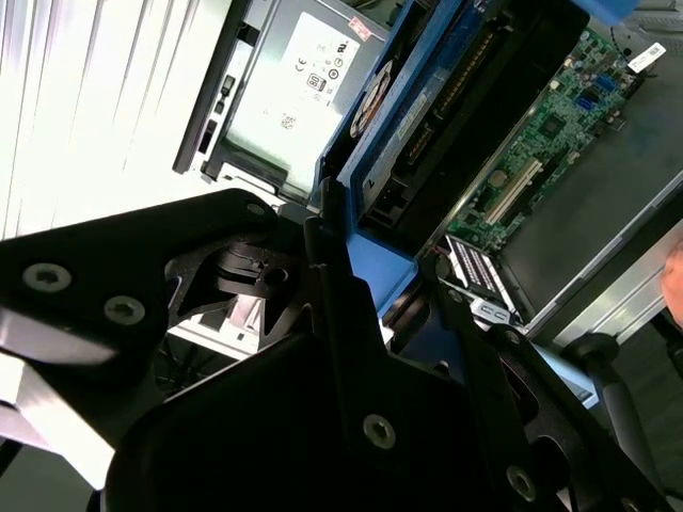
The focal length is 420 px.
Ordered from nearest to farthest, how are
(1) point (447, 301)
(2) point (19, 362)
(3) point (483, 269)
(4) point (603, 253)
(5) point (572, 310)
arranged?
1. (2) point (19, 362)
2. (1) point (447, 301)
3. (4) point (603, 253)
4. (5) point (572, 310)
5. (3) point (483, 269)

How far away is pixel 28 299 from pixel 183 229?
1.29 inches

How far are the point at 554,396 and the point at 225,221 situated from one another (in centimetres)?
9.2

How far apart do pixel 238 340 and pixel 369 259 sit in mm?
533

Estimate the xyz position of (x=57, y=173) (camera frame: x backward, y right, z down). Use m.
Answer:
(-0.498, -0.337, -0.096)

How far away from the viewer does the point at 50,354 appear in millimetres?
64

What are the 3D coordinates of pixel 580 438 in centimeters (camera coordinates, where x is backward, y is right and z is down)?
(-9.6, 5.5, 4.3)

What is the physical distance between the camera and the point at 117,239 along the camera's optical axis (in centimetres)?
8.0

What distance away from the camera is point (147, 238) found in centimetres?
8.3

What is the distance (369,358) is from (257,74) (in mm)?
259

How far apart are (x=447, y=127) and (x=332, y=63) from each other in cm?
18.9

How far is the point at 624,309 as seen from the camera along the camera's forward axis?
0.581 meters

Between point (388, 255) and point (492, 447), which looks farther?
point (388, 255)

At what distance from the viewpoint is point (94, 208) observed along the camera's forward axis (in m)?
0.520

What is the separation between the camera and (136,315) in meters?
0.068

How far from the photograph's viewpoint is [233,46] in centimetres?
26.8

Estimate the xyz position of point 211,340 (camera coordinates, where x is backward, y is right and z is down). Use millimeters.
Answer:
(-629, -191, 130)

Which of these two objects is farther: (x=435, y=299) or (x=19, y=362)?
(x=435, y=299)

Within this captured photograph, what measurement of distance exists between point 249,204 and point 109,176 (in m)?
0.468

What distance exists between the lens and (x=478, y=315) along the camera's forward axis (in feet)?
1.221

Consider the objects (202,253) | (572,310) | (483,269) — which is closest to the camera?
(202,253)

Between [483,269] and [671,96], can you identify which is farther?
[483,269]

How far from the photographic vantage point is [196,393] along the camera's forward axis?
66mm
